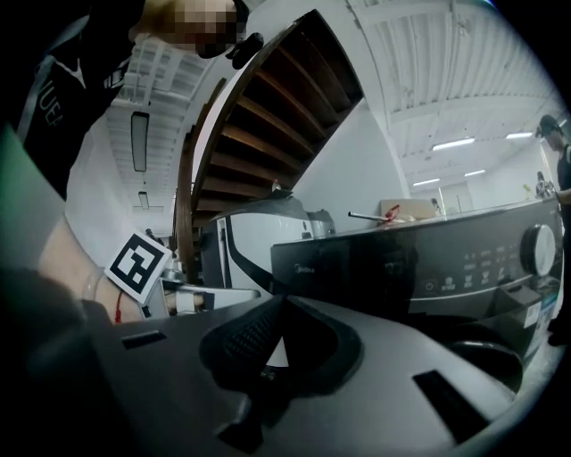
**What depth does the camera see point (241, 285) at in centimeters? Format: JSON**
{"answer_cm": 58}

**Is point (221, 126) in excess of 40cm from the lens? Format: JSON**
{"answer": true}

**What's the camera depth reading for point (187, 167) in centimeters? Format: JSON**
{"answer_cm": 131}

